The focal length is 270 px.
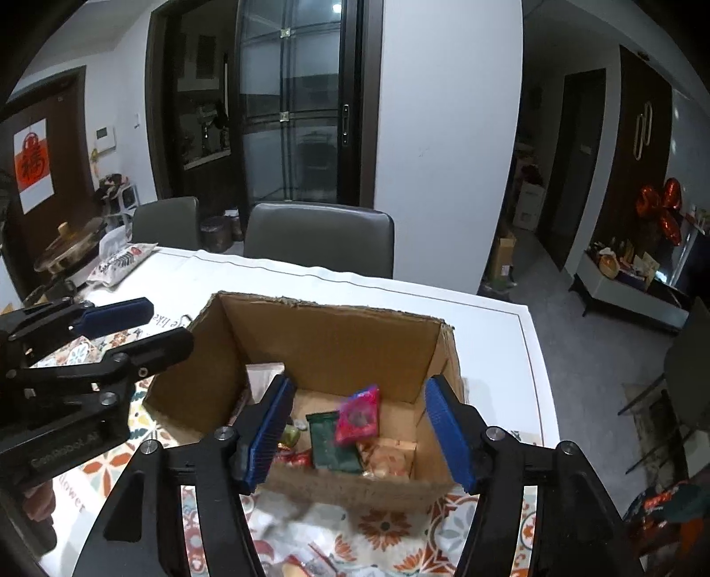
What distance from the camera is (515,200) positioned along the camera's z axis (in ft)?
9.31

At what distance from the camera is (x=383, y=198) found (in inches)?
47.74

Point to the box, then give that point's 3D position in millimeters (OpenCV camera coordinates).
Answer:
(329, 342), at (-30, 37, 274)

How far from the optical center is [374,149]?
1.07m

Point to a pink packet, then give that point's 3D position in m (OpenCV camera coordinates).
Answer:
(358,415), at (0.000, 0.116, 0.273)

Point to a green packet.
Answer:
[331, 440]

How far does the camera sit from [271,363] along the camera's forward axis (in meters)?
0.31

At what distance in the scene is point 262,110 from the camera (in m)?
1.13

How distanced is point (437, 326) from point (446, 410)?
0.500 ft

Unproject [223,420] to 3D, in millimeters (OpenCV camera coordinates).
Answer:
(-159, 134, 273)

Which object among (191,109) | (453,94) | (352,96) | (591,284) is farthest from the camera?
(191,109)

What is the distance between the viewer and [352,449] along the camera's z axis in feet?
0.86

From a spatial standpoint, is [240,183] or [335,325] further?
[240,183]

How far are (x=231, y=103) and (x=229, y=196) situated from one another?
4.153ft

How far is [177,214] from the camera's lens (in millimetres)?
725

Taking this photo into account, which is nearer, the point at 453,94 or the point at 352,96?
the point at 453,94

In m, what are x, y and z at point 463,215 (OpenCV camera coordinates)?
(0.485, -0.419, 1.159)

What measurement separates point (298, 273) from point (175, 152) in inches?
71.63

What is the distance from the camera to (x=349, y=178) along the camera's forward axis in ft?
4.12

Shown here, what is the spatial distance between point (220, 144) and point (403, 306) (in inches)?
126.18
